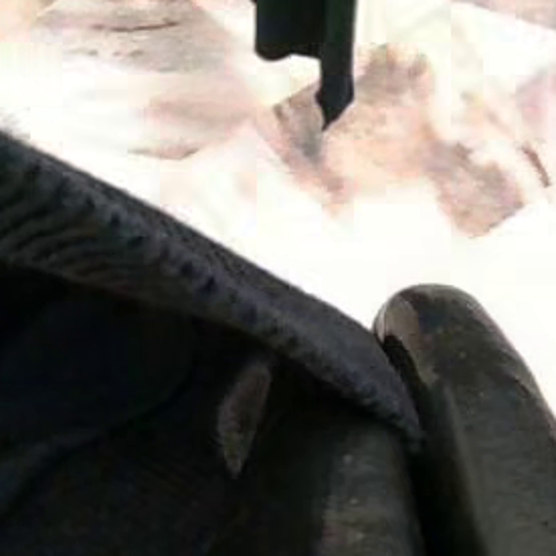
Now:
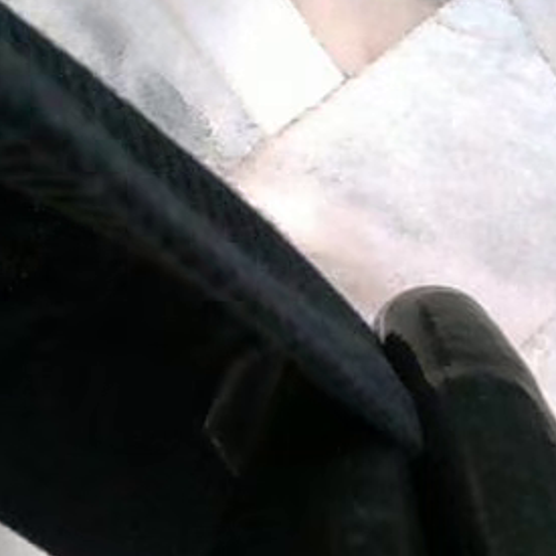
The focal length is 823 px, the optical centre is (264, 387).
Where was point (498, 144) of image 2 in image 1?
[542, 364]
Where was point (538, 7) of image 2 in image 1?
out of view
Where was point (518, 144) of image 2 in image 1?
out of view
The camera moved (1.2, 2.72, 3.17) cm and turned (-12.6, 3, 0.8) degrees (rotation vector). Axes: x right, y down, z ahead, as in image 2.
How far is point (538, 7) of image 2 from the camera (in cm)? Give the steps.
Match in image 1: out of view, so can't triangulate
Estimated depth: about 91.7 cm
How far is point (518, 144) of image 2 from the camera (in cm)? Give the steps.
Match in image 1: out of view, so can't triangulate
Estimated depth: about 86.5 cm
